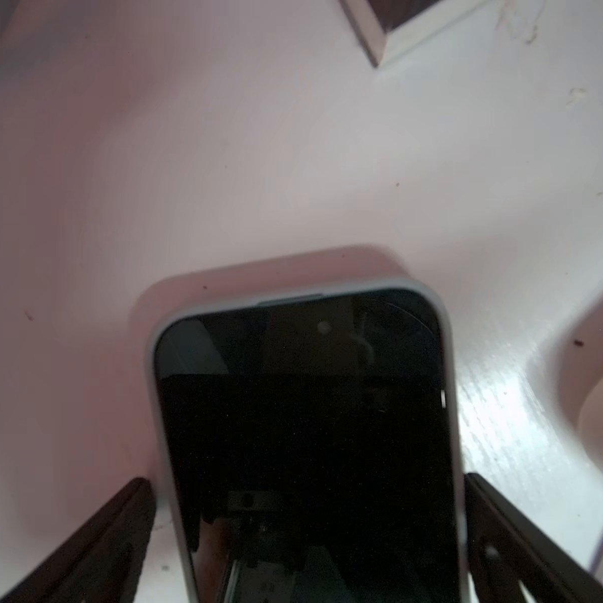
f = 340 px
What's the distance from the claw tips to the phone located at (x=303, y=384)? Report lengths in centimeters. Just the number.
3.3
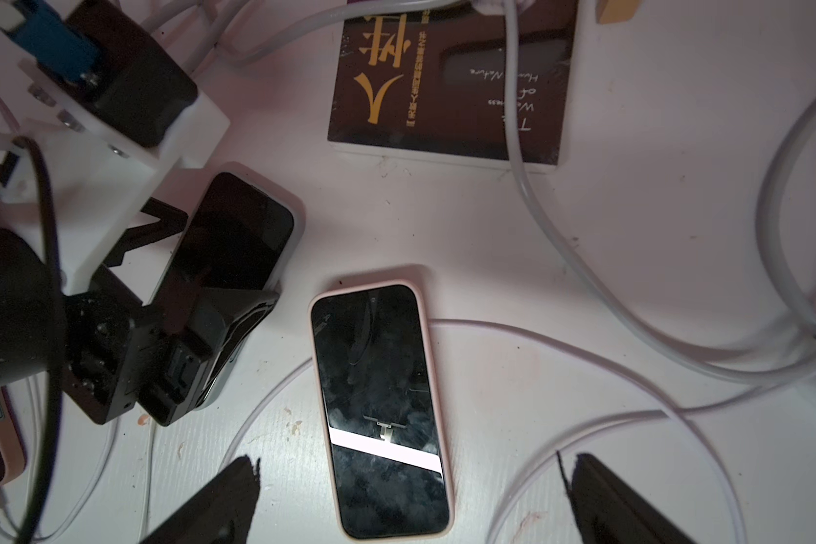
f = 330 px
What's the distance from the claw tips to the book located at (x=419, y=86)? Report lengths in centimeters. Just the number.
20.3
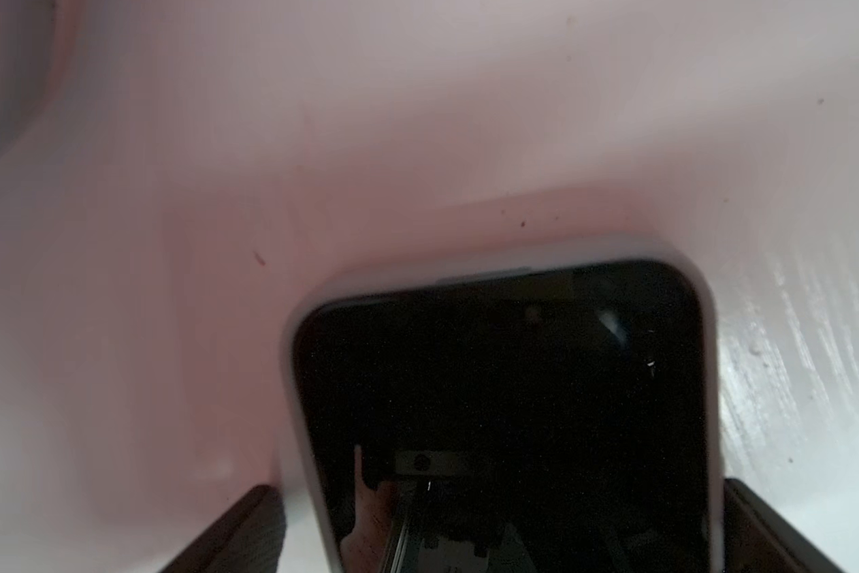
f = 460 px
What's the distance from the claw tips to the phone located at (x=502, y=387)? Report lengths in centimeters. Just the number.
3.1
